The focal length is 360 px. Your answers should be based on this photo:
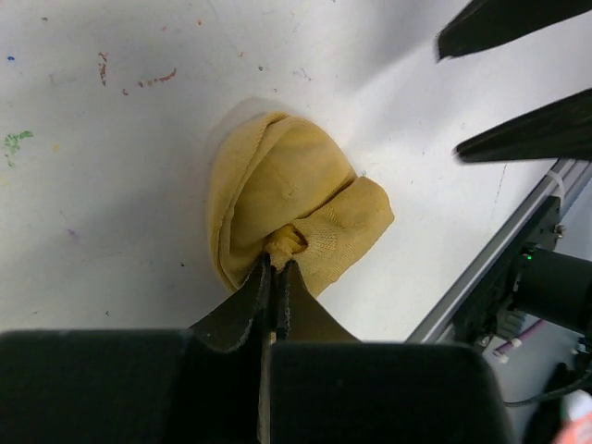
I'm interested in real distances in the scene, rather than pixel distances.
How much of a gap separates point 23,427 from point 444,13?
24.1 centimetres

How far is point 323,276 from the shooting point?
0.15 meters

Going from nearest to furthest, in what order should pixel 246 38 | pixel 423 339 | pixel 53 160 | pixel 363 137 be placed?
pixel 53 160
pixel 246 38
pixel 363 137
pixel 423 339

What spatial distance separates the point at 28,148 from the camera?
0.322 feet

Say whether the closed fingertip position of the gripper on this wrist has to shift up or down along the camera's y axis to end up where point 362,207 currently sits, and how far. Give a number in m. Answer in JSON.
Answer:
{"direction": "up", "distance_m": 0.025}

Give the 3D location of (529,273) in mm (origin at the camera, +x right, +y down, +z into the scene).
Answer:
(209, 44, 319)

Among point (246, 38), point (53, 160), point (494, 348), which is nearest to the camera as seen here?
point (53, 160)

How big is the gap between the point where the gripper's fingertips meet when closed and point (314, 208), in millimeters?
28

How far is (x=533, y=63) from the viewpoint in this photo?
287 millimetres

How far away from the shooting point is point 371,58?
0.17m

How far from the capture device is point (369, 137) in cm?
18.4

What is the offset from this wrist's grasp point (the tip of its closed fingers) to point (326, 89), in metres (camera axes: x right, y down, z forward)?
(0.020, -0.077, 0.010)

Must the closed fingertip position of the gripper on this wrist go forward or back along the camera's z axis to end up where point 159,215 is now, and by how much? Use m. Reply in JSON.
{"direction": "back", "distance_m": 0.024}

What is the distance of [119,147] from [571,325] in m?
0.36

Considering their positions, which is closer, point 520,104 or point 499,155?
point 499,155

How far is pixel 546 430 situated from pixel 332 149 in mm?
642

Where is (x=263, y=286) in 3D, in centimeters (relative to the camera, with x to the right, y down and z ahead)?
(-1.0, 1.9, 11.0)

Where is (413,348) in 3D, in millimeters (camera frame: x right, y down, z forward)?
(11, 11, 33)

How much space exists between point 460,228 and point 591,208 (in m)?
0.36

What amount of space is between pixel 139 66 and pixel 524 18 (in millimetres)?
119

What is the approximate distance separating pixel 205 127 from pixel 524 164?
308 millimetres

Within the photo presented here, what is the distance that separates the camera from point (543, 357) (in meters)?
0.54

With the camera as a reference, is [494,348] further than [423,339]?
Yes

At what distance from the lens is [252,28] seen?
5.14 inches

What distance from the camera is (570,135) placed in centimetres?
8.7

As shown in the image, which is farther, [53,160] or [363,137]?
[363,137]

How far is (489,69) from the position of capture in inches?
9.64
